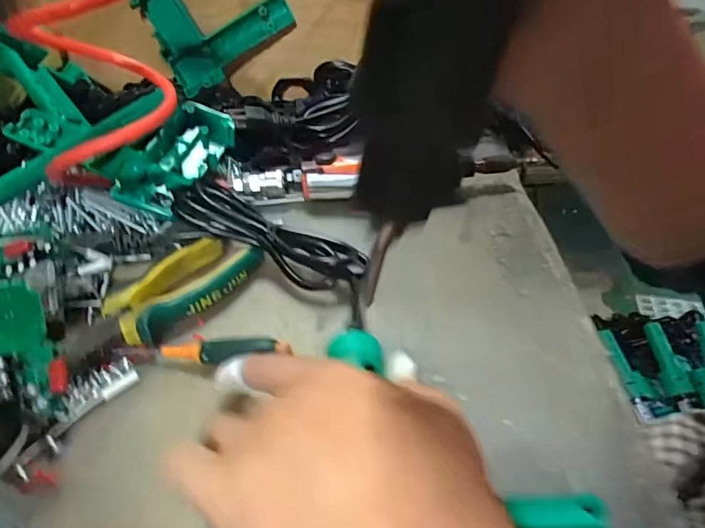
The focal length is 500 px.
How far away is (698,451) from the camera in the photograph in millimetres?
338

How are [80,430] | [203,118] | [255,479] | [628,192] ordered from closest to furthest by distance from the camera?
1. [255,479]
2. [628,192]
3. [80,430]
4. [203,118]

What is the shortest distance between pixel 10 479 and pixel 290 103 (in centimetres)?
48.4

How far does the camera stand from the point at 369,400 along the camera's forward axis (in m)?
0.17

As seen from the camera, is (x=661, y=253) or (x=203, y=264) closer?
(x=661, y=253)

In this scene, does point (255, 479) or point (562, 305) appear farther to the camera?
point (562, 305)

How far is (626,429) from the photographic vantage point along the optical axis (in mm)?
246

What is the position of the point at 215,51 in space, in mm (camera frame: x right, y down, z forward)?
(-164, -256, 598)

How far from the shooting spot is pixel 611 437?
0.24 m

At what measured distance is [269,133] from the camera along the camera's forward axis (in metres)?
0.52

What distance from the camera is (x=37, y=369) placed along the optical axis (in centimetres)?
26.7

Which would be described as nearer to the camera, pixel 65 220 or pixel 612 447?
pixel 612 447

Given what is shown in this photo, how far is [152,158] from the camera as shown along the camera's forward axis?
419 millimetres

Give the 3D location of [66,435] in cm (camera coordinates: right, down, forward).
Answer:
(-15.2, 9.1, 26.4)

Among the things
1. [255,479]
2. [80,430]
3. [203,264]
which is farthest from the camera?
[203,264]

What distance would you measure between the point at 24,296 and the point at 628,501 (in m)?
0.33

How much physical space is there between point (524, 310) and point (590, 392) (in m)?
0.07

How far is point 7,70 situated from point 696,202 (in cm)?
55.4

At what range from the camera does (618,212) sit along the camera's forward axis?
24.0 centimetres

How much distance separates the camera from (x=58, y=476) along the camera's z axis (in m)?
0.25

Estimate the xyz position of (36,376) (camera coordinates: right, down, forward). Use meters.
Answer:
(-0.169, 0.060, 0.266)

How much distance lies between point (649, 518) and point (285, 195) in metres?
0.34

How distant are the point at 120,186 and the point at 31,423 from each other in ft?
0.66
